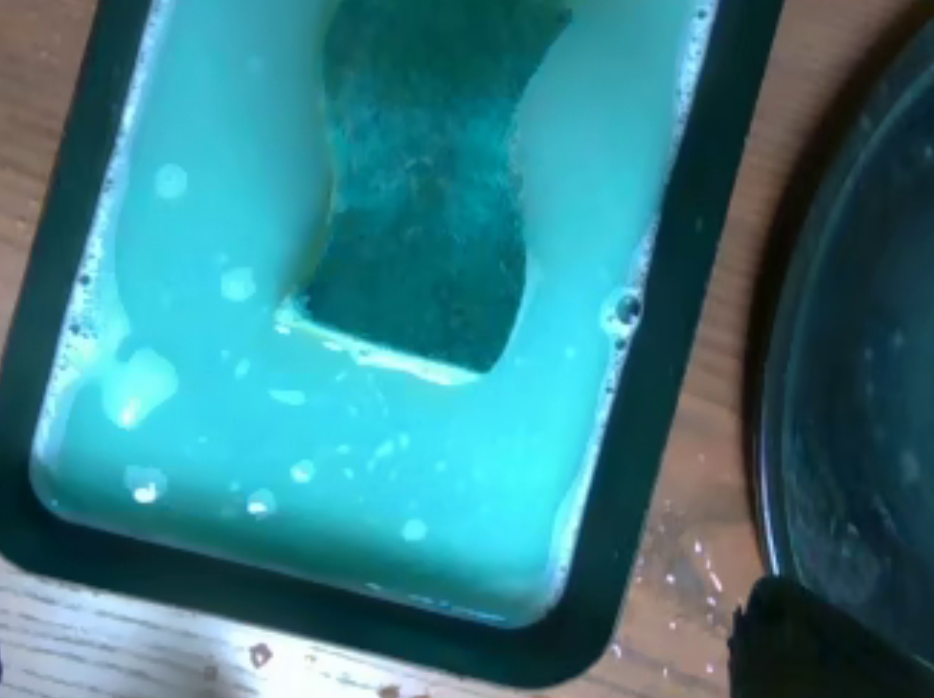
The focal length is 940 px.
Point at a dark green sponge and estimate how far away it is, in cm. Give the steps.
Position in the image: (438, 33)
Edges: (331, 142), (518, 173)
Apparent size = sqrt((518 - 331)^2 + (173 - 142)^2) = 190 px
Physical size: about 5.9 cm
Depth = focal length * physical size / apparent size = 940 * 5.9 / 190 = 29.2 cm
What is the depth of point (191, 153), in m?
0.288
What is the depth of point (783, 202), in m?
0.305
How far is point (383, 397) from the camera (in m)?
0.294
